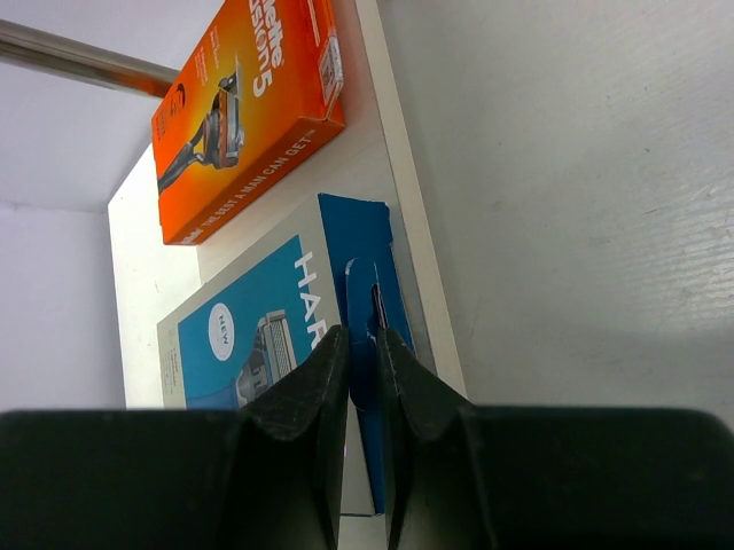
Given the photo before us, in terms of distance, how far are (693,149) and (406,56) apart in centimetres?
16.1

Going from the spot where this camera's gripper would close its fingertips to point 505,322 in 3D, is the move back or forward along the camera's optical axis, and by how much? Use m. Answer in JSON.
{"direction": "forward", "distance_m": 0.068}

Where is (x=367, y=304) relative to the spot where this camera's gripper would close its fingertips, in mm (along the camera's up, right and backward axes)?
(8, 4, -8)

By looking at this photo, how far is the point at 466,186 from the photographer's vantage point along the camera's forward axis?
233 millimetres

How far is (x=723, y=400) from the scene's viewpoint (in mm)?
156

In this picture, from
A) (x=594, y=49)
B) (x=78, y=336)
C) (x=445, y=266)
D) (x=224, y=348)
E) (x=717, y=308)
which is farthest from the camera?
(x=78, y=336)

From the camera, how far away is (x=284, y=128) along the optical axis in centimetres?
19.3

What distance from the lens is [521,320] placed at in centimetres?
21.1

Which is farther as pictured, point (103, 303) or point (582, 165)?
point (103, 303)

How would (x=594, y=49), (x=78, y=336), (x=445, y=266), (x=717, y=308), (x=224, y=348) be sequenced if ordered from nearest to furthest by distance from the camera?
(x=717, y=308) < (x=594, y=49) < (x=224, y=348) < (x=445, y=266) < (x=78, y=336)

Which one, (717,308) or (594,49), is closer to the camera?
(717,308)

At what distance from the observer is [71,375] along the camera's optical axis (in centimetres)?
70.2

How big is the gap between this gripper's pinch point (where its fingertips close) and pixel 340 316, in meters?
0.009

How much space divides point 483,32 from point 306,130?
0.352 ft

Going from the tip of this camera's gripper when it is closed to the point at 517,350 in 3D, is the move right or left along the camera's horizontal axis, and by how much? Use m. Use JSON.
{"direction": "right", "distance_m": 0.075}

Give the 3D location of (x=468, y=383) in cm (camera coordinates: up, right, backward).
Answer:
(-5.7, 5.4, -23.4)

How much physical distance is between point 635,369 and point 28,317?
803 mm

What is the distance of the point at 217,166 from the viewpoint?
242 millimetres

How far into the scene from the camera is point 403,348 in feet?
0.39

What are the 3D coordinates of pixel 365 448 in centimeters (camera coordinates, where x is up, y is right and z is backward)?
(-5.5, 0.0, -14.2)

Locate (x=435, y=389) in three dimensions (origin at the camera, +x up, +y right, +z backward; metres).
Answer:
(-0.023, 0.014, -0.091)

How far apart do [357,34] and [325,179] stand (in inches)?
2.52

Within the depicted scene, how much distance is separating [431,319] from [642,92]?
12.0 centimetres

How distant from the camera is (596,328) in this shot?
18.6 centimetres

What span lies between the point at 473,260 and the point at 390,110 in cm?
8.6

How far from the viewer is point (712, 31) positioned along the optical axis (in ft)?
0.51

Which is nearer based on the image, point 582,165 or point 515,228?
point 582,165
